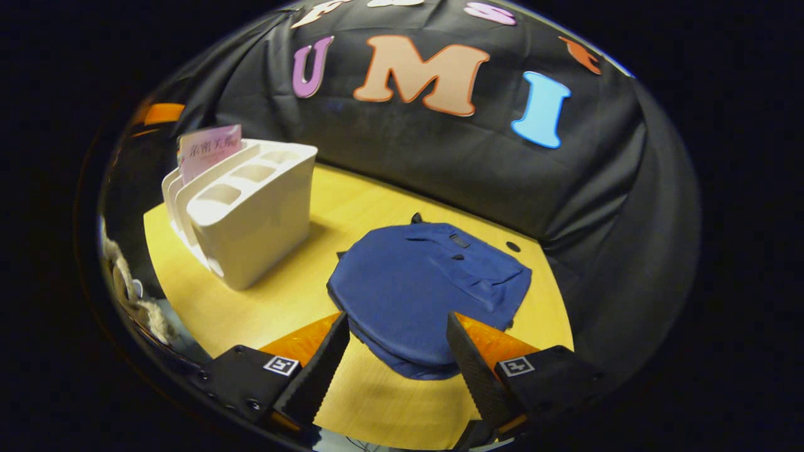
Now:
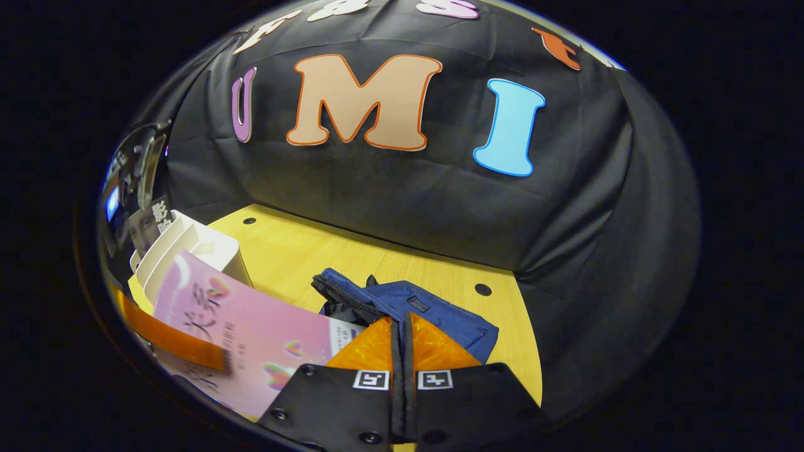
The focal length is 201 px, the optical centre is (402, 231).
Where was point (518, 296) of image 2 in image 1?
[544, 260]
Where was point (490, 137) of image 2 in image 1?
[526, 114]
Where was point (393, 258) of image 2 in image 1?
[432, 209]
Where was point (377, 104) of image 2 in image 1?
[436, 77]
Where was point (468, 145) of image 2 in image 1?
[508, 117]
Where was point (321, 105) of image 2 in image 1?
[389, 72]
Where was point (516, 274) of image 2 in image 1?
[540, 242]
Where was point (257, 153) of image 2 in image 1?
[317, 107]
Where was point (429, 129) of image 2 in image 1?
[476, 101]
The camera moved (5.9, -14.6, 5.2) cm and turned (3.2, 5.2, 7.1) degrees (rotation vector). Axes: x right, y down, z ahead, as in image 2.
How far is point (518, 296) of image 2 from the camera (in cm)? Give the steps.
In image 1: (544, 260)
Lens distortion: too large to triangulate
Depth by eye ≈ 50.5 cm
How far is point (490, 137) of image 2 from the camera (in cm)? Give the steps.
In image 1: (526, 114)
Lens distortion: too large to triangulate
Depth by eye ≈ 38.4 cm
